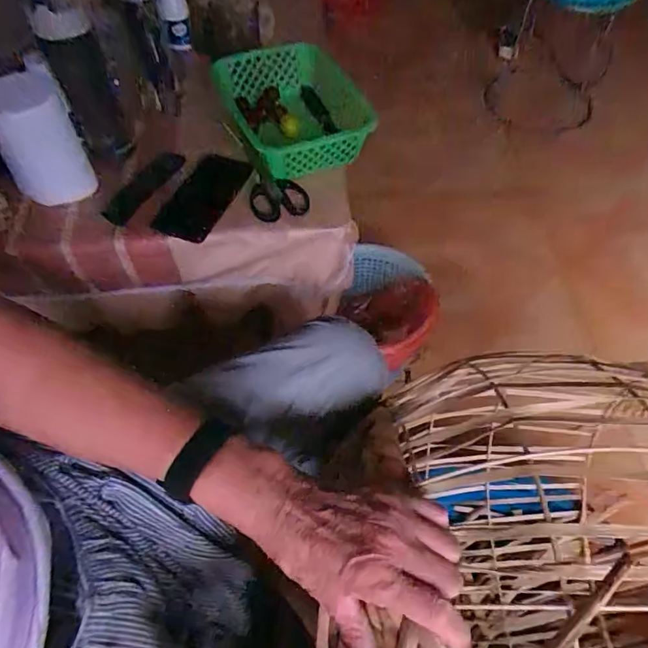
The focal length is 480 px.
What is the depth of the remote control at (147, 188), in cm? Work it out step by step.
Edge pixels: (177, 153), (108, 221)
Real size across the view ≈ 14.1 cm
Size in the image = sqrt((177 - 108)^2 + (221 - 153)^2) = 97 px
Distance = focal length * real size / size in the image = 480 * 14.1 / 97 = 69.8 cm
